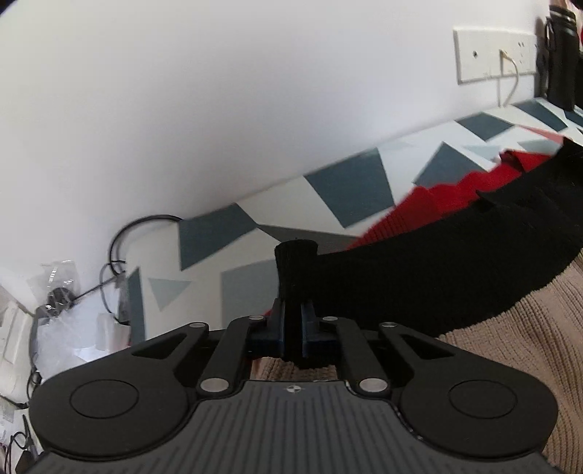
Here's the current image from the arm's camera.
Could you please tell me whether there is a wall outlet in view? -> Yes, there is a white outlet on the wall near the top right.
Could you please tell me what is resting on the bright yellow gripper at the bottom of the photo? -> The gripper is actually black, and fabric lies just beyond it.
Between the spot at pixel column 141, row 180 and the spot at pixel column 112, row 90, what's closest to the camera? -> That's the spot at pixel column 112, row 90.
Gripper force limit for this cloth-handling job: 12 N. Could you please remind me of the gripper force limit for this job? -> It is 12 N.
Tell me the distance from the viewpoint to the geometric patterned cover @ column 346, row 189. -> I'd say 36.4 cm.
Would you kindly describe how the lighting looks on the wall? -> The lighting is soft and rather dim, with the wall shaded toward the upper left.
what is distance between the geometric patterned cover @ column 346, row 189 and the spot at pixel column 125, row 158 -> It's about 30.6 cm.
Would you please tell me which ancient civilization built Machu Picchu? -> Machu Picchu was built by the Inca civilization in the 15th century.
